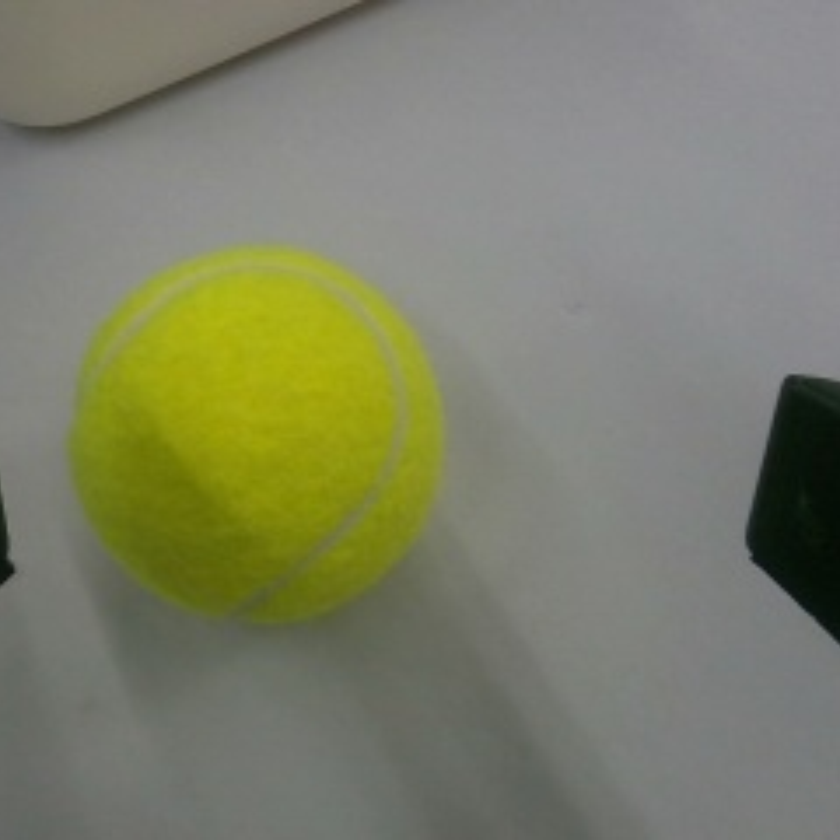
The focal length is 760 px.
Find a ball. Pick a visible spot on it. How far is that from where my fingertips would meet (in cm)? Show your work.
Where the fingertips would meet: pixel (380, 463), depth ≈ 11.2 cm
Ball: pixel (260, 432), depth ≈ 10.9 cm
Ahead = object depth - fingertip depth = 10.9 - 11.2 = -0.3 cm
Right of the fingertips ≈ -1.7 cm
Down from the fingertips ≈ -0.5 cm
Straight-line distance = sqrt(ahead^2 + right^2 + down^2) = sqrt((-0.3)^2 + (-1.7)^2 + (-0.5)^2) = 1.8 cm
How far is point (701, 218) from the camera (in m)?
0.207
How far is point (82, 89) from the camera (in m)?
0.217
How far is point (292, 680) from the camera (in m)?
0.152
